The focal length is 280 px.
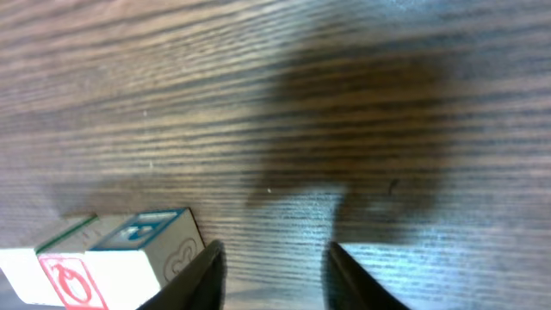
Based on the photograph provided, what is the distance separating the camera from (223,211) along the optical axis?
0.116 meters

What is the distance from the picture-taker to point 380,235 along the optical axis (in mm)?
98

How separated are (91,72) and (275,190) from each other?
0.089 metres

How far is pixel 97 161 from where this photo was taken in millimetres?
129

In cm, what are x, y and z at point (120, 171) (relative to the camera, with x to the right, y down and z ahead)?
(-7.0, 0.8, 12.7)

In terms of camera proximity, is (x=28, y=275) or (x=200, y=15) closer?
(x=200, y=15)

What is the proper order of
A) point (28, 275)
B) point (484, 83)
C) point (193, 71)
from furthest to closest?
point (28, 275), point (193, 71), point (484, 83)

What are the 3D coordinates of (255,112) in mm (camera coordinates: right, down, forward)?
(-6, -14, 97)

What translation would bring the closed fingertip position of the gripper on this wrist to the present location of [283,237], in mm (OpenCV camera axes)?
(4, -2, 16)

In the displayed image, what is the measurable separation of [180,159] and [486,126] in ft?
0.342

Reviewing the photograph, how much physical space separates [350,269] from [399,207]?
0.108ft

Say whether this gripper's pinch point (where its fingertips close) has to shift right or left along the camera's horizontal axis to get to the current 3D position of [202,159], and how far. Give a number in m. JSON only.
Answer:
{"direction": "left", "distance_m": 0.027}

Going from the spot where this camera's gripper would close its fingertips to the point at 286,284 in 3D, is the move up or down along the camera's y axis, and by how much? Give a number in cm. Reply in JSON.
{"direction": "down", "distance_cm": 2.1}

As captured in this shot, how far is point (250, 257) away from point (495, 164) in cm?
9.3

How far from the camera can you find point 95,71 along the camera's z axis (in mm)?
112

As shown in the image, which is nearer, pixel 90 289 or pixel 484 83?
pixel 484 83

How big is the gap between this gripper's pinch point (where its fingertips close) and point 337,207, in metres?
0.028

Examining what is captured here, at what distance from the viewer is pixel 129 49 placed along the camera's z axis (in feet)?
0.341

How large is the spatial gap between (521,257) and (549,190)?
0.023 m

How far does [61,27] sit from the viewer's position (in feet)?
0.362

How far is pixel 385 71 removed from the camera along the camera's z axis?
3.16 inches

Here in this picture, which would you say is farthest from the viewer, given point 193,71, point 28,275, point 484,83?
point 28,275

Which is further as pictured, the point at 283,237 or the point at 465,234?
the point at 283,237

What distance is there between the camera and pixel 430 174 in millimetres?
86

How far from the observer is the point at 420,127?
3.24 inches

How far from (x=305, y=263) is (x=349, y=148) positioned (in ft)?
0.170

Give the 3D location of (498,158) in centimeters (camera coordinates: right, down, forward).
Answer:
(6.4, 0.1, 7.9)
